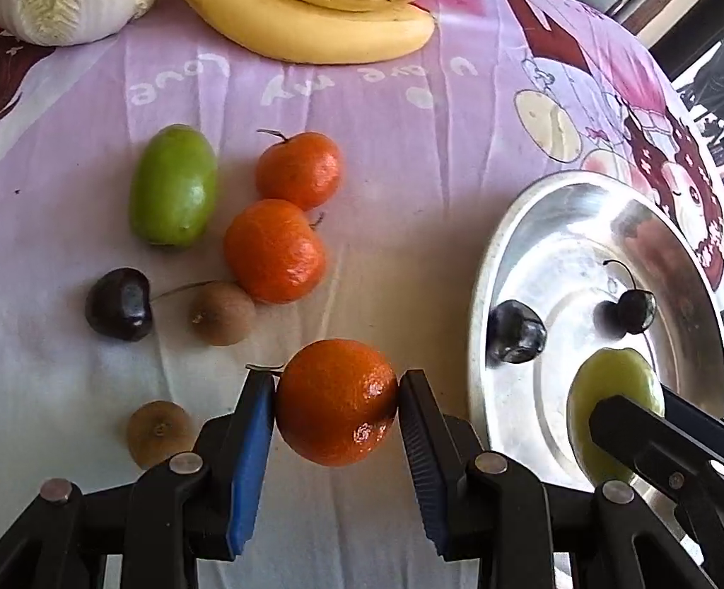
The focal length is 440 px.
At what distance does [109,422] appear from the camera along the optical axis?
13.7 centimetres

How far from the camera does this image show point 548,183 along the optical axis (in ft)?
0.668

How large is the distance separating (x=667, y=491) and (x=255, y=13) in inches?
10.30

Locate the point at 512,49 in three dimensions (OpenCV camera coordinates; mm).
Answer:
(121, -187, 285)

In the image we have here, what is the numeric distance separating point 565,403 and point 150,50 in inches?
11.26

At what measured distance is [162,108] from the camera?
0.574 ft

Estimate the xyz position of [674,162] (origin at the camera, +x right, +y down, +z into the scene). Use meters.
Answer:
(0.299, -0.118, 0.318)

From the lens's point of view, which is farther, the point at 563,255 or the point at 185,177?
the point at 563,255

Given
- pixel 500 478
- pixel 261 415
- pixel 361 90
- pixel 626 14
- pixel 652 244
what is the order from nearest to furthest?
pixel 500 478 → pixel 261 415 → pixel 361 90 → pixel 652 244 → pixel 626 14

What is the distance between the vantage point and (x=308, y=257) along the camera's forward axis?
155 millimetres

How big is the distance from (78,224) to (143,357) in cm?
6.3

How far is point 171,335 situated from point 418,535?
0.422ft

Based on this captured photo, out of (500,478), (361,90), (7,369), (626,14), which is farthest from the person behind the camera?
(626,14)

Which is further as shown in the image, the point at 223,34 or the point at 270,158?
the point at 223,34

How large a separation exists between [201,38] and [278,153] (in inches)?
3.96

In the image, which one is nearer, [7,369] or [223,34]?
[7,369]

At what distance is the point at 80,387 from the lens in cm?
13.6

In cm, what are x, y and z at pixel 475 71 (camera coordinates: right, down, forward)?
(7.9, -14.8, 25.7)

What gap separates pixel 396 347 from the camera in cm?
18.3

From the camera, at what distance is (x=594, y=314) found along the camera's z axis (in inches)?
9.15

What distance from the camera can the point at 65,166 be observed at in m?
0.153

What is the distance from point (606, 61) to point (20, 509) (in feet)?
1.780

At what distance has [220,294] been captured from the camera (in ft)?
0.489
